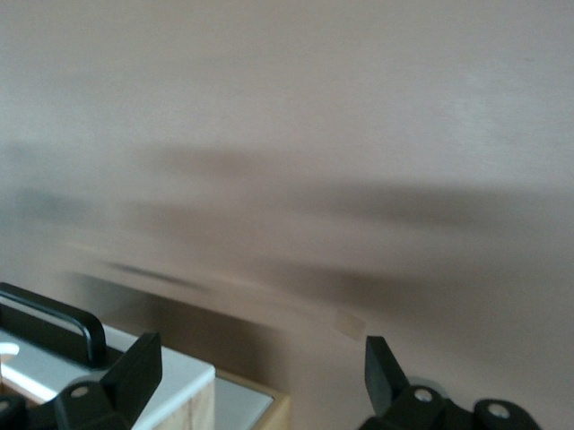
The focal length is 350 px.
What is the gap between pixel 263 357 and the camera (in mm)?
383

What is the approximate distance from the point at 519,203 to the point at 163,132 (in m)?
0.360

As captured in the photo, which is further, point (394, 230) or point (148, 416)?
point (394, 230)

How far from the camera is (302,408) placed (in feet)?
1.213

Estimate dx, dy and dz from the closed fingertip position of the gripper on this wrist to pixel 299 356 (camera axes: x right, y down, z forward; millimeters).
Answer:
(21, 87, 198)

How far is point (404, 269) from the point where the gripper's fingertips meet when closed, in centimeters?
17.7

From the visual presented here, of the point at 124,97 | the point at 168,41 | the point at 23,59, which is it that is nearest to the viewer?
the point at 168,41

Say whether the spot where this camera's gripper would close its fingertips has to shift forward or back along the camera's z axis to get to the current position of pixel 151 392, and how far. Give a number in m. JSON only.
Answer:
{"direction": "back", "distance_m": 0.024}

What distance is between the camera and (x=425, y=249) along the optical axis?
11.44 inches

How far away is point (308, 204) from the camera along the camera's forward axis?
0.332m

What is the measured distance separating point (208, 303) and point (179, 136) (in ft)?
0.640

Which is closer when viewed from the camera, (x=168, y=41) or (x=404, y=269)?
(x=404, y=269)

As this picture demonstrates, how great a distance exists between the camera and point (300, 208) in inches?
13.26

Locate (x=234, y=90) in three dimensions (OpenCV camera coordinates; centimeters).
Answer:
(-5.5, -12.7, 35.1)

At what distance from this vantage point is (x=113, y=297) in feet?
1.589

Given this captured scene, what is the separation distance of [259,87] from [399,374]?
0.292m

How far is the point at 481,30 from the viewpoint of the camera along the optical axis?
25.1cm

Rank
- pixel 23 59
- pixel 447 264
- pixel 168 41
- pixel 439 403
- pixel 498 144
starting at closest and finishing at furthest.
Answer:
pixel 439 403 → pixel 498 144 → pixel 447 264 → pixel 168 41 → pixel 23 59

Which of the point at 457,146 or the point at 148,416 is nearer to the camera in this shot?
the point at 148,416

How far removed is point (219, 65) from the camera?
354mm

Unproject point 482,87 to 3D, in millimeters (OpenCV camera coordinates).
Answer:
(144, -96, 256)

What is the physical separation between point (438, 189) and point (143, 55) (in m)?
0.352

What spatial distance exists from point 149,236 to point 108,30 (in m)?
0.255

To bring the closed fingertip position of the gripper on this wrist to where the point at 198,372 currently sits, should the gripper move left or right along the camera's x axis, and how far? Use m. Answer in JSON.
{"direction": "left", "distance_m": 0.056}

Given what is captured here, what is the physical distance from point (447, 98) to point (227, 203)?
0.231 m

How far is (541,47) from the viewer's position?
0.237 meters

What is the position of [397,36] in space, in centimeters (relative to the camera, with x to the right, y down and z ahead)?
(8.7, -14.5, 27.7)
